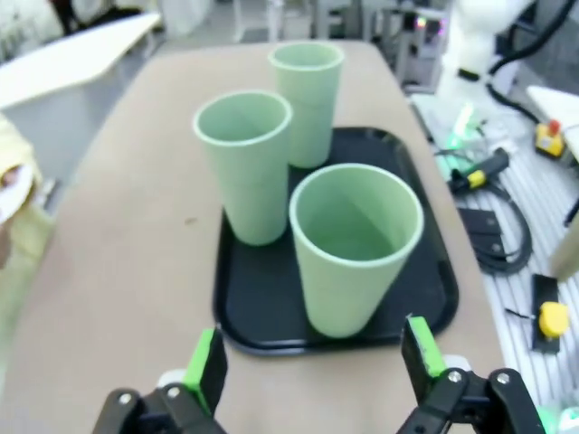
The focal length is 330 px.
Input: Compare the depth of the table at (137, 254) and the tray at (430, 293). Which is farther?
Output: The table
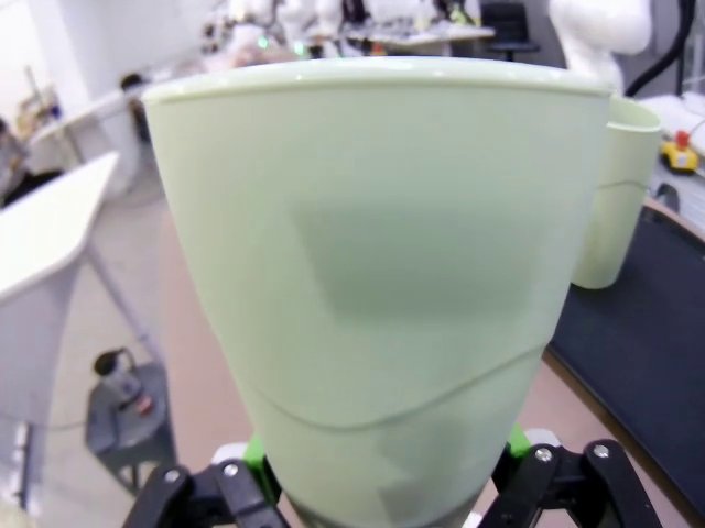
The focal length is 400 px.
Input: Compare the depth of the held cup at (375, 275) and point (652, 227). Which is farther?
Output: Point (652, 227)
